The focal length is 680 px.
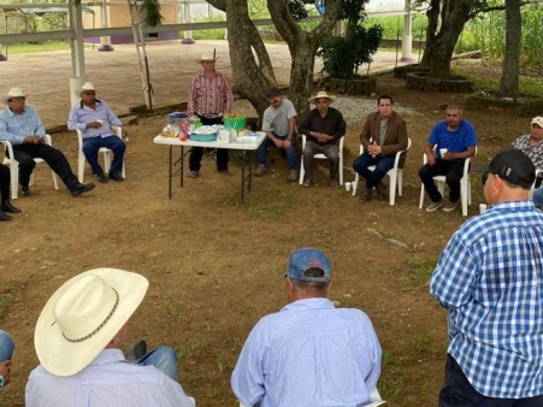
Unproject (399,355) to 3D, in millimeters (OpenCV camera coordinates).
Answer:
(740, 883, 3951)

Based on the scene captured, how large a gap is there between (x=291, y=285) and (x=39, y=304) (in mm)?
2614

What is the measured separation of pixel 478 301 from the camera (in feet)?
7.84

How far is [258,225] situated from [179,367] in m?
2.33

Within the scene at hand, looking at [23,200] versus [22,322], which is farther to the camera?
[23,200]

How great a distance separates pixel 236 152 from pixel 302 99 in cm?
98

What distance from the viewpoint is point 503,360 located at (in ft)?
7.77

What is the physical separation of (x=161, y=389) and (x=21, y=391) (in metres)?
1.75

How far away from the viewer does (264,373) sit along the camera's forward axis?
240cm

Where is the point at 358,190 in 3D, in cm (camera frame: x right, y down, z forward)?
(89, -13, 701)

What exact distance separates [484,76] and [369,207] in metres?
9.97

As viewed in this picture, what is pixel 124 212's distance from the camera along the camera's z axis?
6291 millimetres

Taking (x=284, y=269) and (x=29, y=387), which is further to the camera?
(x=284, y=269)

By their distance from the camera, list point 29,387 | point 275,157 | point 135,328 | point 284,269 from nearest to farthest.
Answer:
point 29,387
point 135,328
point 284,269
point 275,157

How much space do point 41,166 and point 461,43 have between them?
15.5 m

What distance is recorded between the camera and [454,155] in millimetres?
6224

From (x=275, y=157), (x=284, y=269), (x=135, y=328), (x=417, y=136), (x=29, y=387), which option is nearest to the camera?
(x=29, y=387)

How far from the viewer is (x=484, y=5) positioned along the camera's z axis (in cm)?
1278

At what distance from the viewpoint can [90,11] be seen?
15889 mm

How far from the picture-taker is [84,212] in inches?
247

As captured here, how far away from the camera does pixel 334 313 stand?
242cm

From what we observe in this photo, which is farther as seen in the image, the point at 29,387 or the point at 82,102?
the point at 82,102

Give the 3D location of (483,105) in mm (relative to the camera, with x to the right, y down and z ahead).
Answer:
(3460, -1602, 11092)
